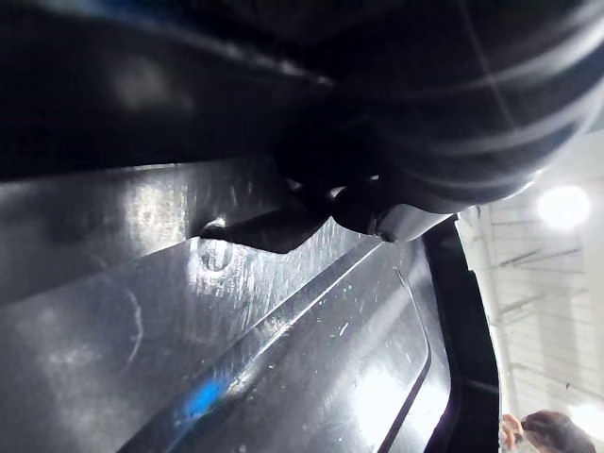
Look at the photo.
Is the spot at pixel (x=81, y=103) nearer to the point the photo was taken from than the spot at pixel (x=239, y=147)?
yes
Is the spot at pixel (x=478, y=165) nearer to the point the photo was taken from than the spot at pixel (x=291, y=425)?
yes
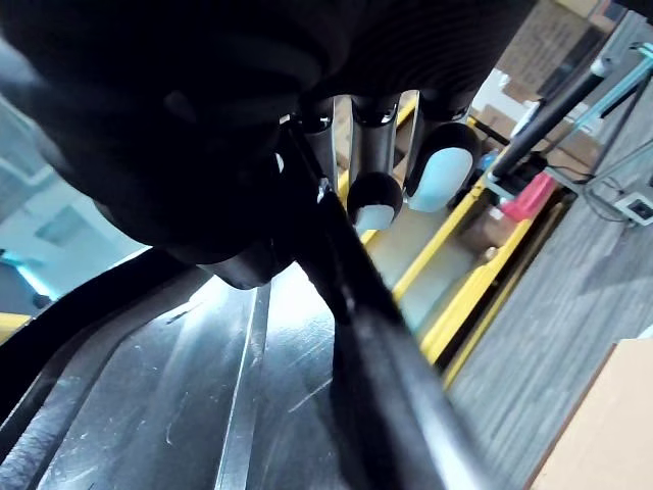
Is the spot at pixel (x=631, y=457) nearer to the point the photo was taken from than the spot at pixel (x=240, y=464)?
no
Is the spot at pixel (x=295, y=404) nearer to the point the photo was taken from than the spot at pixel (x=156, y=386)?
yes
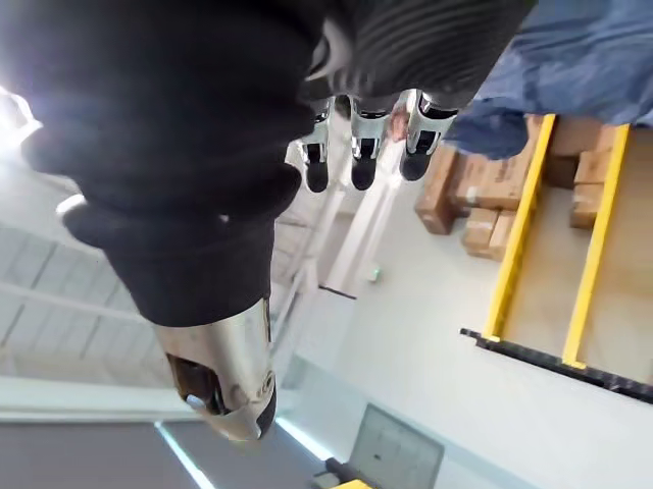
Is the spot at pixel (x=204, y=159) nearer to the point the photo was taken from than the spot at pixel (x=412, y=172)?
yes
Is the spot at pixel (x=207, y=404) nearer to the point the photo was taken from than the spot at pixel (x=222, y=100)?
no
